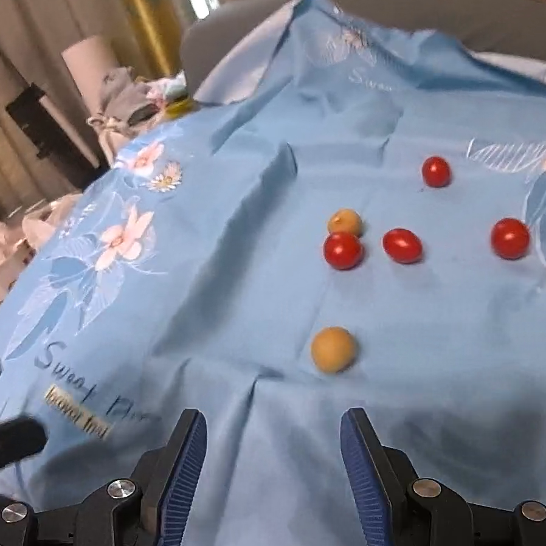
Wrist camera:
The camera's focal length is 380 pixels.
**Do you know how wide the larger tan fruit at column 333, row 351 is in centimetres? A rough figure will do.**
3 centimetres

**How far does the camera sit from the small tan fruit at column 345, row 222 in centimetres? A rough figure will do.**
28 centimetres

**depth of the larger tan fruit at column 333, row 351
I need it in centimetres. A rough figure will do.**
21 centimetres

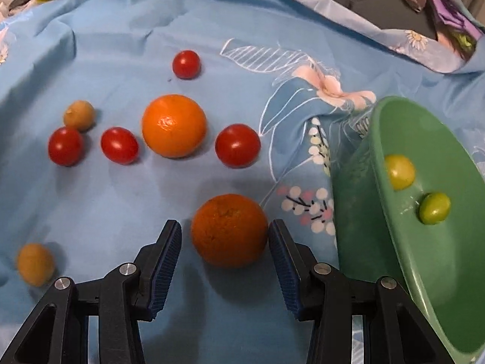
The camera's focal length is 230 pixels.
**Do you know how wide the larger orange at column 174, row 125 is in centimetres? A rough figure will do.**
4 centimetres

**How far does the camera sit from the larger orange at column 174, row 125 in centimetres? A rough figure will do.**
14 centimetres

